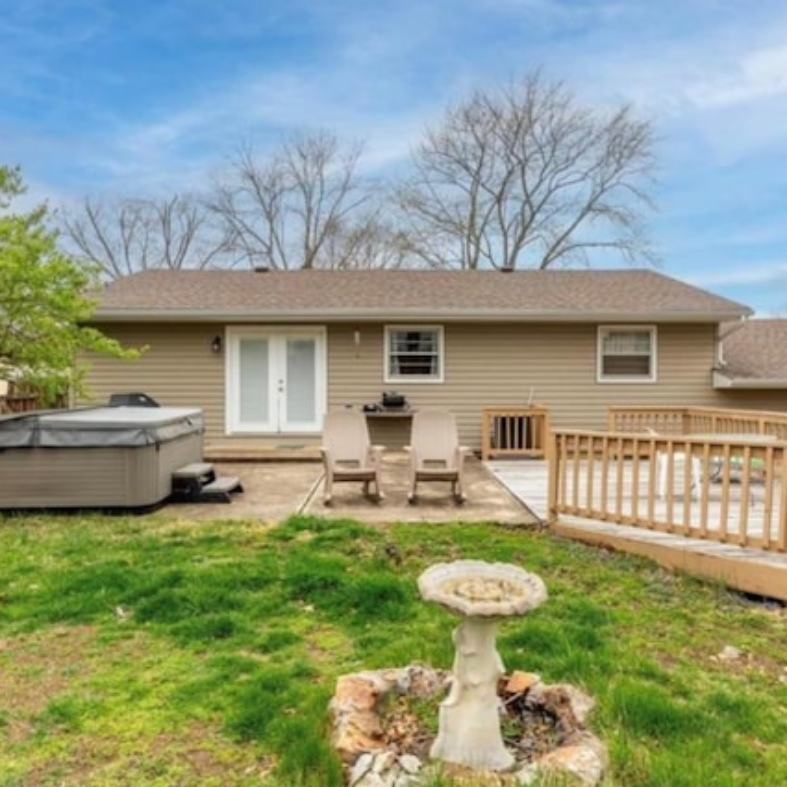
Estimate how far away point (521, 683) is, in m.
2.619
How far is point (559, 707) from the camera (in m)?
2.477
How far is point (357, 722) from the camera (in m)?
2.369
